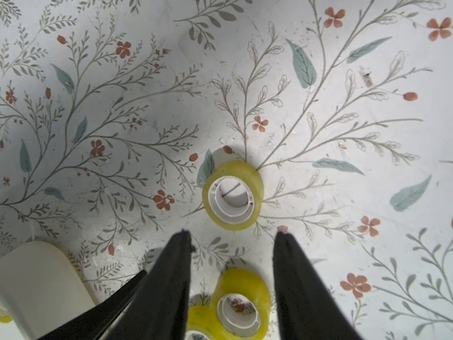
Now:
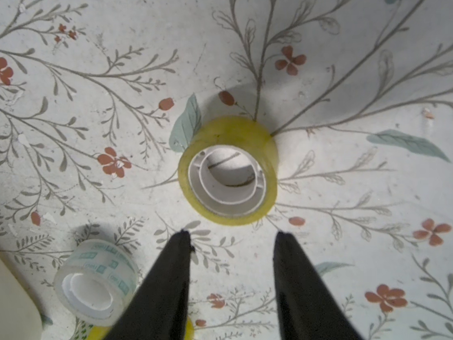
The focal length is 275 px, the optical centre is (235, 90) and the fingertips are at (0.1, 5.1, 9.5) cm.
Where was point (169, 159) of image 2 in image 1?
[197, 193]
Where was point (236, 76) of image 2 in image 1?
[231, 136]
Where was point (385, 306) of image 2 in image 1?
[356, 292]
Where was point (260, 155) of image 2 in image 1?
[249, 181]
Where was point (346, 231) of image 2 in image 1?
[315, 232]
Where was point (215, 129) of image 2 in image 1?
[222, 168]
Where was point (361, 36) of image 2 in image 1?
[294, 106]
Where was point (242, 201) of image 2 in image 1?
[242, 213]
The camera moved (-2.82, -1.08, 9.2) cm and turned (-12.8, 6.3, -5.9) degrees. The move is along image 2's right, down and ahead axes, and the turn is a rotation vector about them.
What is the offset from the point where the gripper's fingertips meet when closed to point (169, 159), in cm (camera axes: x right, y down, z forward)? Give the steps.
In image 1: (197, 193)
Lens distortion: small, but non-square pixels can throw off triangulation
Depth ≈ 14.7 cm
Right of the camera ≈ -3.6 cm
Down from the camera ≈ 3.5 cm
From the fingertips = (right, down, depth) - fingertips = (-3.6, 3.5, 14.7) - (0.1, 5.1, 9.5) = (-3.7, -1.6, 5.2) cm
Would closing now pinch that exact spot? no
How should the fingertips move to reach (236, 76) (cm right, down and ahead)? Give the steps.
In image 1: (231, 136)
Lens distortion: small
Without the rotation = (231, 136) rotated by (12.8, -6.3, 5.9) degrees = (199, 72)
Shift in x = 199 - 236 = -37 px
Pixels from centre = 199 - 235 = -36 px
Depth = (focal length * move right - pixels from centre * move ahead) / shift = (275 * (-2.82) - (-36) * 9.2) / (-37) = (-775.5 - (-331.2)) / (-37) = -444.3 / (-37) = 12.0 cm
Right of the camera = (x - centre x) * depth / focal length = (236 - 235) * 12.0 / 275 = 0.0 cm
Down from the camera = (y - centre y) * depth / focal length = (76 - 90) * 12.0 / 275 = -0.6 cm
From the fingertips = (right, down, depth) - fingertips = (0.0, -0.6, 12.0) - (0.1, 5.1, 9.5) = (-0.1, -5.7, 2.5) cm
Would closing now pinch that exact spot? no
